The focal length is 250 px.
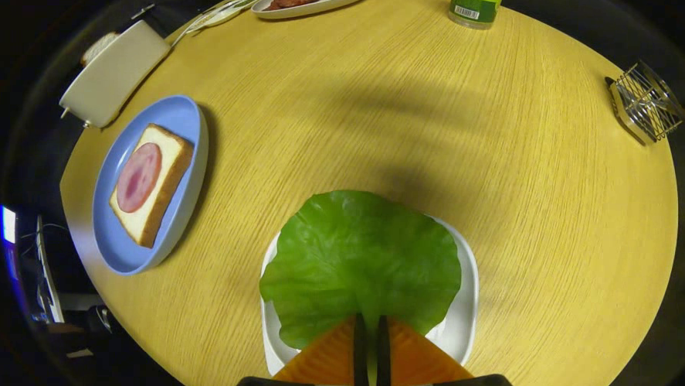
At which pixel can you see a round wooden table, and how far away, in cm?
(415, 109), 19.0 cm

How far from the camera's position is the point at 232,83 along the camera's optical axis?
0.256 metres

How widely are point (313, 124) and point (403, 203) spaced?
0.108 meters

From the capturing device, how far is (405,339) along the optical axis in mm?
100

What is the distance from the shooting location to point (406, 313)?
5.00 inches

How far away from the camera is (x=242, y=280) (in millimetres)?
177

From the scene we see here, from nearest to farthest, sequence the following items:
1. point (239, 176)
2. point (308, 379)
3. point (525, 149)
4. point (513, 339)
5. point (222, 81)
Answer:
point (308, 379) < point (513, 339) < point (525, 149) < point (239, 176) < point (222, 81)

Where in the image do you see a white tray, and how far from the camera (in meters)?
[465, 314], 0.128 meters

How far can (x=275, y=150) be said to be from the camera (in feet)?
0.682

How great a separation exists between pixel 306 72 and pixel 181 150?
149 millimetres

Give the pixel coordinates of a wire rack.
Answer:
(646, 103)

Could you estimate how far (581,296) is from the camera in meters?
0.109

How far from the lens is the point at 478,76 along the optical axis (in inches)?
7.49

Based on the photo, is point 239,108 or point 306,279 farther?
point 239,108

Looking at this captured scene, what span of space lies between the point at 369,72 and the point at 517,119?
14.2 centimetres

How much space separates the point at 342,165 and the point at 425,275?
0.350 feet

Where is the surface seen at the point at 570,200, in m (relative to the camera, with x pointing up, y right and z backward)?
(0.000, 0.174, -0.137)

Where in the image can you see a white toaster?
[113,74]

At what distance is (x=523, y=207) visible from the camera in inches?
5.72

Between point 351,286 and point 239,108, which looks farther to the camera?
point 239,108

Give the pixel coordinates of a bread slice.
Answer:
(98, 47)

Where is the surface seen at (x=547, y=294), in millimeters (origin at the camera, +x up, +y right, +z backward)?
(-78, 142, -119)

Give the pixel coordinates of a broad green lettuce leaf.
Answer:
(361, 264)
